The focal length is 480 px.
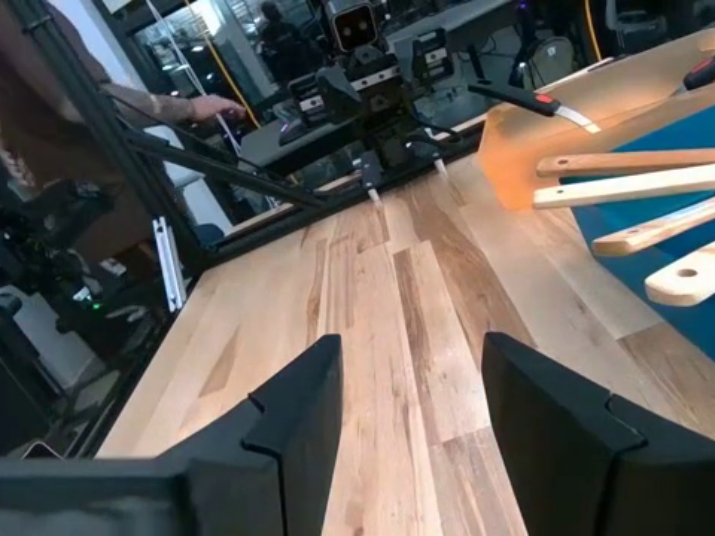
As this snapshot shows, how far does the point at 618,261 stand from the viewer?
328 millimetres

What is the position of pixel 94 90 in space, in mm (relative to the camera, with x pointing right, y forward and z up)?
(-370, 692, 251)

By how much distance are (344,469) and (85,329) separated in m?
0.752

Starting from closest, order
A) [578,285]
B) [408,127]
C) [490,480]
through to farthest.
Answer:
[490,480], [578,285], [408,127]

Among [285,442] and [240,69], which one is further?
[240,69]

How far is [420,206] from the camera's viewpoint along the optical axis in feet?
2.090

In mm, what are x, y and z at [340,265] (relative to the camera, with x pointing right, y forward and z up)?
(-20, 591, 3)

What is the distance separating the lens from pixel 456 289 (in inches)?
16.98

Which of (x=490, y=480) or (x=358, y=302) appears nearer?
(x=490, y=480)

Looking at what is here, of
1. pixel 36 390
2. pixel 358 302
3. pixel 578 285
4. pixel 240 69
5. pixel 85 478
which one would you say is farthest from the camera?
pixel 240 69

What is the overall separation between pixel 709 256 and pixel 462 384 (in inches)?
6.59

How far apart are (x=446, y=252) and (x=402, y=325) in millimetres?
115

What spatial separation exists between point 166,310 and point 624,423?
0.751 meters

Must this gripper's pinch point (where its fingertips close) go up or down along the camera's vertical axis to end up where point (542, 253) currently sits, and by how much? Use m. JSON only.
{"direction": "up", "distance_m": 0.031}

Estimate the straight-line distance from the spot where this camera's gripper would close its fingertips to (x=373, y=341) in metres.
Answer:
0.313

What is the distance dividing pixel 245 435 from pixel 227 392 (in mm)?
417

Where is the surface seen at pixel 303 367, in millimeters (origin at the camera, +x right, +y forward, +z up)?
(-10, 87, -18)

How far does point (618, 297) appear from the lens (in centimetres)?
32.8

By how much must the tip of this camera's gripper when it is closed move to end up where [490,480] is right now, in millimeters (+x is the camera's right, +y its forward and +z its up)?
(56, 144, -95)

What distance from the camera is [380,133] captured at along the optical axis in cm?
71.7

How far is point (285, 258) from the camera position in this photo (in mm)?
697

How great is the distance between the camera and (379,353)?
400mm

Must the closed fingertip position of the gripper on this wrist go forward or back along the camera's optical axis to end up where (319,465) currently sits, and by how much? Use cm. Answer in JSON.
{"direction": "back", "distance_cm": 3.0}

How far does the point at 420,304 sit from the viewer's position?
1.428 feet

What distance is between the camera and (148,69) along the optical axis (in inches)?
140.88

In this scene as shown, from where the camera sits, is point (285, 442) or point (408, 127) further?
point (408, 127)

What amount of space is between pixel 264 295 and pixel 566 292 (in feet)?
1.227
